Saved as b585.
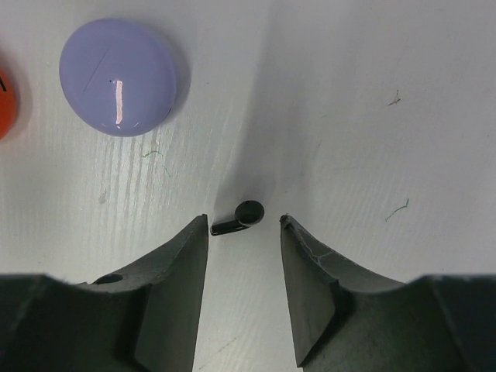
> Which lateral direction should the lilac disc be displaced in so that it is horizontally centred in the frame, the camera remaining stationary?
right
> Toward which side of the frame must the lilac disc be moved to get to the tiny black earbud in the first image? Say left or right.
right
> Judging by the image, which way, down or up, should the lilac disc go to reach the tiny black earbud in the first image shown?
down
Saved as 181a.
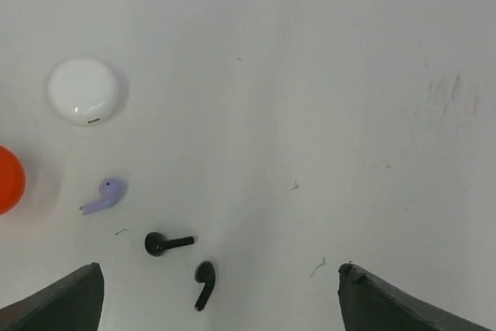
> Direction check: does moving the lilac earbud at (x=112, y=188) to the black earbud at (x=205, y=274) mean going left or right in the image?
right
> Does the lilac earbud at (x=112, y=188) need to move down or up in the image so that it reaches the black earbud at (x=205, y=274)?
down
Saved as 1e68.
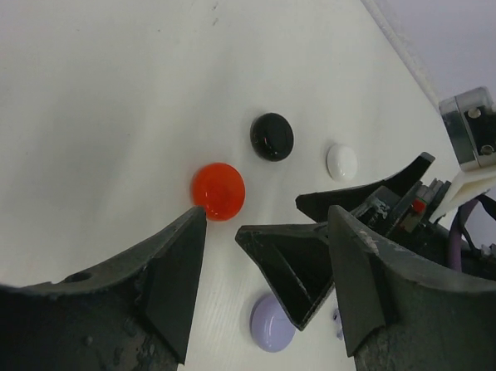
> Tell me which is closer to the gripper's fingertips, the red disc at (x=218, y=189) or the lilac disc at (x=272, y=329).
red disc
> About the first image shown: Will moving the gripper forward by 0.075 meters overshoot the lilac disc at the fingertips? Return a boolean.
true
